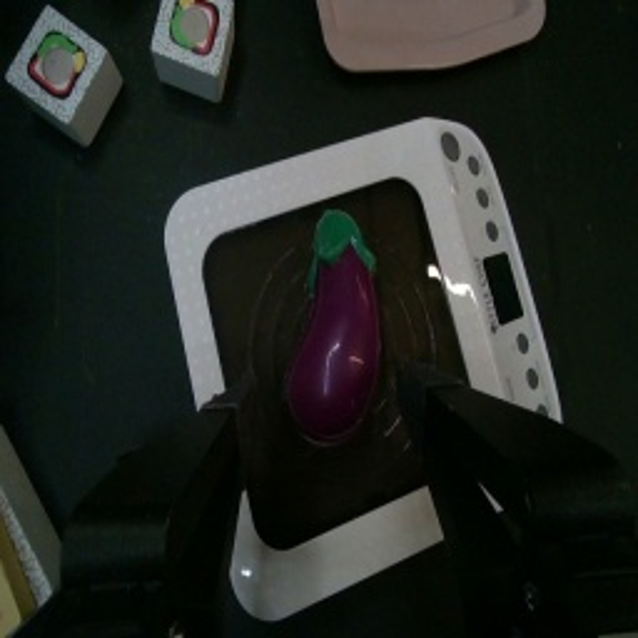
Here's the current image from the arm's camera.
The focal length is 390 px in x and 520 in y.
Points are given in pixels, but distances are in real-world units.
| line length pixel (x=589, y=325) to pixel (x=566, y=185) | 6.6 centimeters |
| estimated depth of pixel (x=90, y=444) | 19.6 centimeters |
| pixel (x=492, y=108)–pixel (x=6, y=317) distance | 28.9 centimeters |
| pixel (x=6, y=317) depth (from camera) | 19.8 centimeters |
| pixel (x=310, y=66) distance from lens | 23.2 centimeters |
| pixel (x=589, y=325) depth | 23.3 centimeters |
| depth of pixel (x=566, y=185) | 24.1 centimeters |
